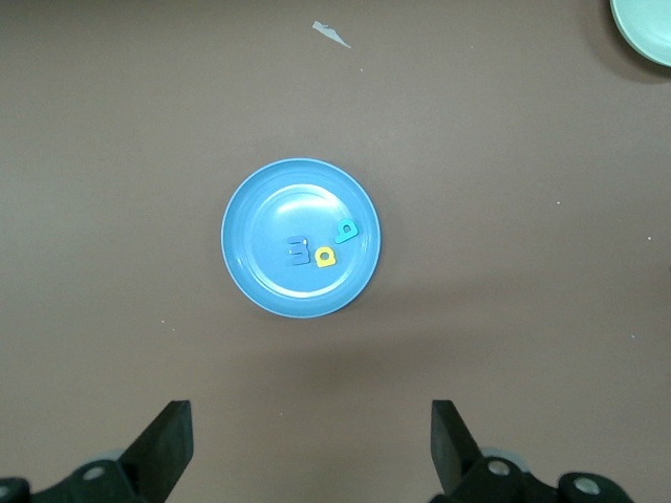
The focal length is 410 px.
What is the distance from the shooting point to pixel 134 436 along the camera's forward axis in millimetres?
563

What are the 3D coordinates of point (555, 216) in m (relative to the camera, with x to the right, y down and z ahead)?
(0.274, -0.050, 0.512)

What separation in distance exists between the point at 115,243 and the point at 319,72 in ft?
1.136

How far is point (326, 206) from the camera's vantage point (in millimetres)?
512

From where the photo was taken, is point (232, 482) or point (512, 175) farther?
point (232, 482)

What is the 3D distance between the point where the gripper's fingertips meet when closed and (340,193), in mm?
371

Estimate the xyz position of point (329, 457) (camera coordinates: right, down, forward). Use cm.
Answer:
(-1.2, 27.6, 55.5)

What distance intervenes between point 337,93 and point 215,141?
0.545ft

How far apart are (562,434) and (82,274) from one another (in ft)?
2.228

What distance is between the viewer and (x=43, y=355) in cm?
55.6

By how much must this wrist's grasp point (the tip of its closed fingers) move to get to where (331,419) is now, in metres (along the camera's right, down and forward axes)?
(0.001, 0.160, 0.385)

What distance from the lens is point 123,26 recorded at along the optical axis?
508 mm

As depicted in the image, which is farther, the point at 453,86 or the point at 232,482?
the point at 232,482

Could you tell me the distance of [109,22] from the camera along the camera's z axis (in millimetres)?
508

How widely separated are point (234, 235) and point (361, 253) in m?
0.161

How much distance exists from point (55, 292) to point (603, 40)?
77.4cm

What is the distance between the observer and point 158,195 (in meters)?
0.528

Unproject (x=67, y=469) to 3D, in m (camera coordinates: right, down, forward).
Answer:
(-0.385, 0.304, 0.572)

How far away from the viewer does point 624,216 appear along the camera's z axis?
20.02 inches

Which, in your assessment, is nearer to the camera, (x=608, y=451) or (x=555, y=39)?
(x=555, y=39)

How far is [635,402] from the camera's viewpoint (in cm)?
53.1

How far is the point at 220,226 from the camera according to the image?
0.529 m

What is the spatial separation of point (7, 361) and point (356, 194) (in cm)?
53.3

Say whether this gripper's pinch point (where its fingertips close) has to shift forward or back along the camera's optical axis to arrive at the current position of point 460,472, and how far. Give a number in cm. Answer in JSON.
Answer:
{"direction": "back", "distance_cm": 5.0}

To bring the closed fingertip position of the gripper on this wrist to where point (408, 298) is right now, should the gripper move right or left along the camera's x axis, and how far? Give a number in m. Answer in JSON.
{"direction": "right", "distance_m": 0.101}
